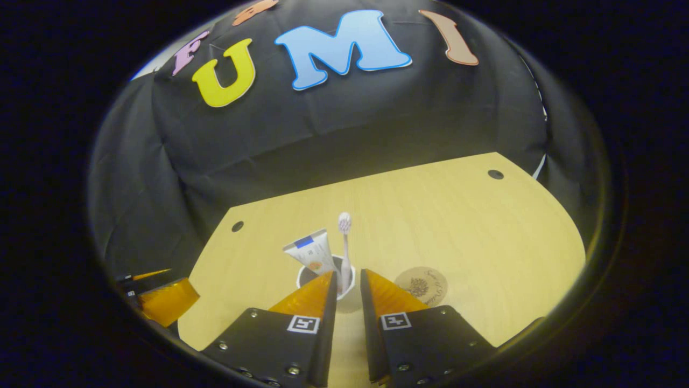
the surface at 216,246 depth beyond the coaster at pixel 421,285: 316 millimetres
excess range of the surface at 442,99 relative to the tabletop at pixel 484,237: 107 millimetres
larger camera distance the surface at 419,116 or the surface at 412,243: the surface at 419,116
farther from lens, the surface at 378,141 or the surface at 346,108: the surface at 378,141
